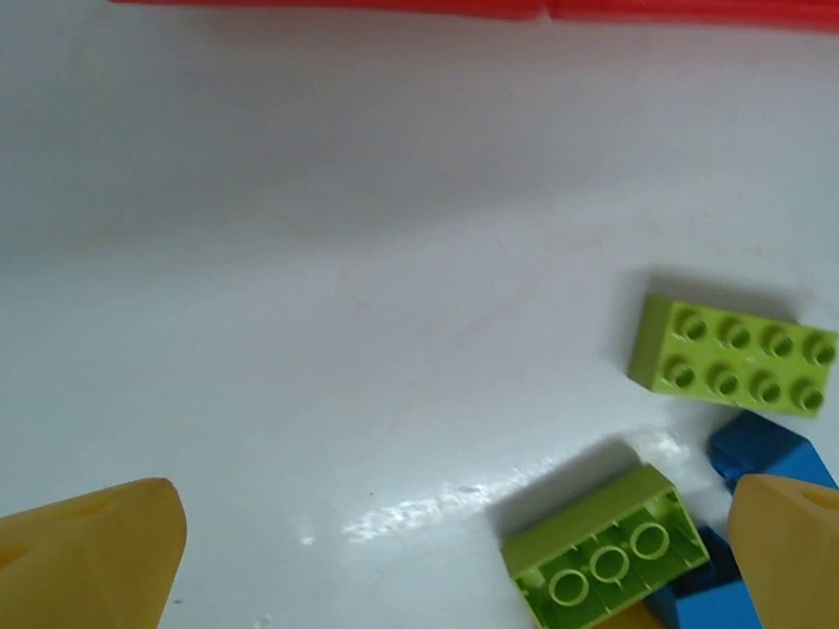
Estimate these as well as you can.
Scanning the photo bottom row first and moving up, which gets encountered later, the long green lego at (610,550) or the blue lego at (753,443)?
The blue lego.
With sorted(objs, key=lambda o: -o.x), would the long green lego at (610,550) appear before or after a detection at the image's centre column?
Before.
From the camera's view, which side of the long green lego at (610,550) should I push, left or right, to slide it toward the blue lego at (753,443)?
Left.
